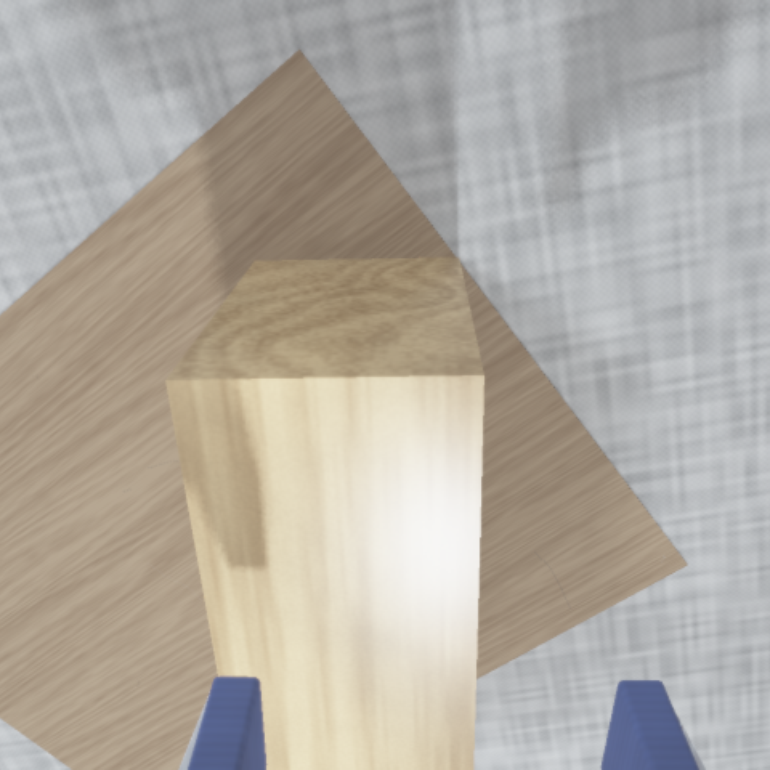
Fingertips to the block at pixel <342, 506>: how far in centimetres?
4
Please estimate the fingertips' distance from the surface at <658, 358>. [centimetres]
14
Are my fingertips within 3.1 cm of the surface at <228, 433>? Return a boolean.
False
Distance from the jaw tips to the surface at <592, 249> along the approach axis in centimetres?
11
need to line up on the surface at <592, 249>, how much each way
[centimetres] Use signs: + is right and up.
5, 6
